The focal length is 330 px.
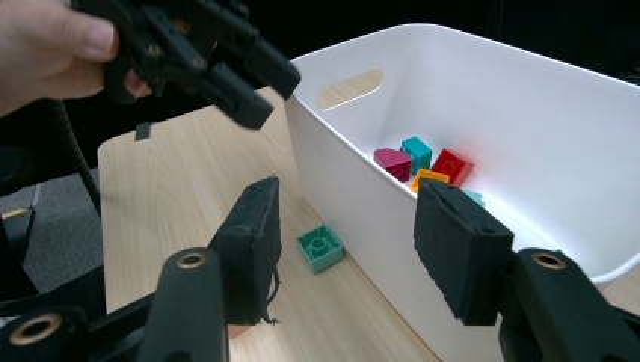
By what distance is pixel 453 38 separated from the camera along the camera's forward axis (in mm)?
308

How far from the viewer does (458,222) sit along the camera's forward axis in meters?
0.07

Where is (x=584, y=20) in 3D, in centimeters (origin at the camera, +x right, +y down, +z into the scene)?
(103.1, -62.2, 126.4)

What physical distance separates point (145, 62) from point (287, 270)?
20.7 cm

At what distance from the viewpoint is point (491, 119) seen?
0.31m

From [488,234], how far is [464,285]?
0.01m

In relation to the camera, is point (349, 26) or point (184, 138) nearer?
point (184, 138)

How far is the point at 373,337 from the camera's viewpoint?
253 millimetres

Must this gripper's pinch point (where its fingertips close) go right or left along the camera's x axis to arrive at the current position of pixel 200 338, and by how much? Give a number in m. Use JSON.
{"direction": "left", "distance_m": 0.027}

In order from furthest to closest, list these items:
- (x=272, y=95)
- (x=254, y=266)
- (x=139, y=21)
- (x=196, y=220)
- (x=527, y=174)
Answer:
1. (x=272, y=95)
2. (x=196, y=220)
3. (x=527, y=174)
4. (x=139, y=21)
5. (x=254, y=266)

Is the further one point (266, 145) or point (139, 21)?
point (266, 145)

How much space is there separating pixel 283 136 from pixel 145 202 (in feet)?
0.63

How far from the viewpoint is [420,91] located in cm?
36.1

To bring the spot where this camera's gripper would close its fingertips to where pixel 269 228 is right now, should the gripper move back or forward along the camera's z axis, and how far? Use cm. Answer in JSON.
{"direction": "back", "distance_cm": 3.2}

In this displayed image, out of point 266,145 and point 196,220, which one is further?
point 266,145

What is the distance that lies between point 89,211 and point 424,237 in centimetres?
145.9

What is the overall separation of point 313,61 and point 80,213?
1.32 metres

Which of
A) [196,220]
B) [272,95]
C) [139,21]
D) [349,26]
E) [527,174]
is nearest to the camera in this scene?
[139,21]

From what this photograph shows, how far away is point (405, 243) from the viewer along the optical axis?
0.625ft

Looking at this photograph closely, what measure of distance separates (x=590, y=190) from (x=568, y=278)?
0.26 m

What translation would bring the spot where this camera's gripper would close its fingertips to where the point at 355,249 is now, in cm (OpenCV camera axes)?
(2.1, 5.1, 16.1)

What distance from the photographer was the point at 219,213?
14.27 inches

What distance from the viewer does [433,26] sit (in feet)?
1.04

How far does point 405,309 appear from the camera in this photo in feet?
0.78

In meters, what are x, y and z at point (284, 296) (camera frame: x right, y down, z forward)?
(-0.030, 0.101, 0.284)

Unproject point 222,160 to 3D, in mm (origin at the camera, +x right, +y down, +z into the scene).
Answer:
(-127, -26, 432)

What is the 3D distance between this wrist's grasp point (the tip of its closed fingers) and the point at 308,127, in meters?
0.14
